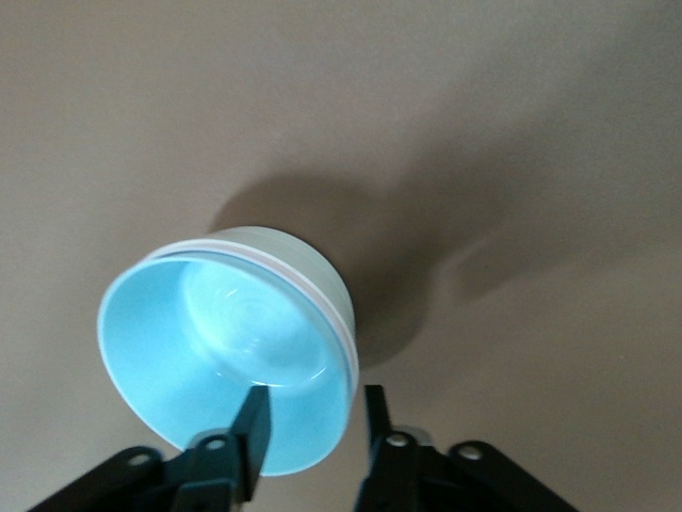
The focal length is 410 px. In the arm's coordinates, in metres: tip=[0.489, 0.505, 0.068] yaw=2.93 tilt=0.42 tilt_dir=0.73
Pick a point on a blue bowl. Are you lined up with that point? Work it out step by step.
Blue bowl: pixel (213, 340)
Going straight down, the gripper lands at: (330, 374)
Offset right in the image ≈ -0.065 m
Offset up in the image ≈ -0.004 m
Image right, in the arm's axes = (cos(yaw), sin(yaw)) = (cos(2.93), sin(2.93)) = (-0.978, 0.210)
Image up, in the arm's axes = (-sin(yaw), cos(yaw)) = (-0.210, -0.978)
Move = offset right · image right + offset up · image up = -0.065 · (-0.978, 0.210) + (-0.004) · (-0.210, -0.978) = (0.064, -0.010) m
Target = tip + move = (0.489, 0.505) + (0.064, -0.010) = (0.553, 0.495) m
Distance to move = √(0.064² + (-0.010)²) = 0.065 m
Lined up (within 0.02 m)? 0.065 ≥ 0.02, so no
